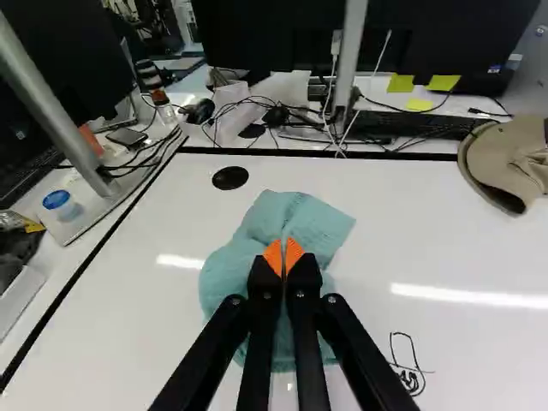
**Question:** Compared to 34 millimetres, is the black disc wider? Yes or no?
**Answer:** yes

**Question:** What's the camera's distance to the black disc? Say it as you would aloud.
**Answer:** four hundred eighty-four millimetres

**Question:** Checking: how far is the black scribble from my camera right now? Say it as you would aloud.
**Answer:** two hundred thirty-six millimetres

